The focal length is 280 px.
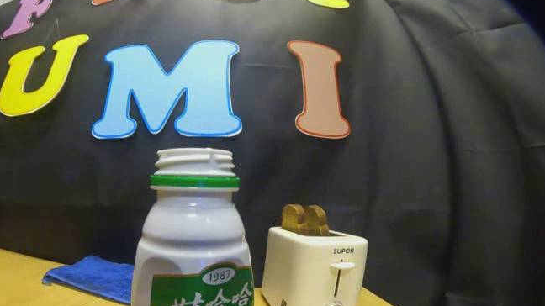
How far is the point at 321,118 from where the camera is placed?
2.153ft

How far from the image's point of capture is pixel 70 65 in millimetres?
561

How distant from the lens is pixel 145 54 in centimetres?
60.0

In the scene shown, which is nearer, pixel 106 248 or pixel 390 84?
pixel 106 248

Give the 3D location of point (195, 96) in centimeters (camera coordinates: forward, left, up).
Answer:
(58.5, 16.5, 15.1)

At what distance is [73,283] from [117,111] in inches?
17.28

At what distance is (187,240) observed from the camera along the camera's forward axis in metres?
0.084

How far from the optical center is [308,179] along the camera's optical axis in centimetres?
61.3

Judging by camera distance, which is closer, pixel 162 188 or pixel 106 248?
pixel 162 188

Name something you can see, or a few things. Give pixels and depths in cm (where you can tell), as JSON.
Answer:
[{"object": "uncapped water bottle", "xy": [194, 298]}, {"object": "toaster", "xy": [314, 276], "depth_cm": 34.1}]

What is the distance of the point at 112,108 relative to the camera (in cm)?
53.8

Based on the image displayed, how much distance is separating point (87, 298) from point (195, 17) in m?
0.834

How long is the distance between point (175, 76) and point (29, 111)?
0.427 metres

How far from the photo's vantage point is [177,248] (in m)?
0.083

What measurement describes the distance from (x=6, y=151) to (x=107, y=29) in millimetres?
504

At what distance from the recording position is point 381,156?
2.192 ft

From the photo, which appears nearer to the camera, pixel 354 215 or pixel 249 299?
pixel 249 299

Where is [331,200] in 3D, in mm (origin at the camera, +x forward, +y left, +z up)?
(617, -143, -119)
